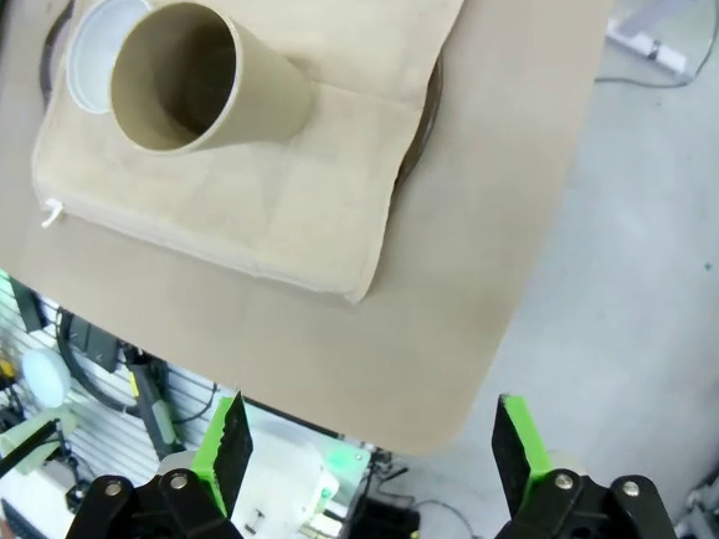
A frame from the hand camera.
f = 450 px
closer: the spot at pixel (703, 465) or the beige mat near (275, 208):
The beige mat near (275, 208).
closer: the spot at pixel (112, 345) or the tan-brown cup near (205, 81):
The tan-brown cup near (205, 81).
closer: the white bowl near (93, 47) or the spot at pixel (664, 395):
The white bowl near (93, 47).
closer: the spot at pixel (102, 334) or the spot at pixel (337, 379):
The spot at pixel (337, 379).
